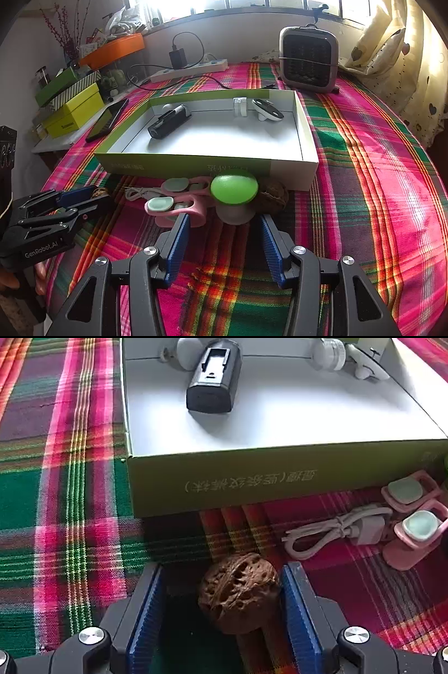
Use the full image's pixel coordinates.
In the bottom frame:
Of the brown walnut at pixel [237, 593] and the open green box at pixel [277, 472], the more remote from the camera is the open green box.
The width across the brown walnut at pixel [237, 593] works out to 1.1 inches.
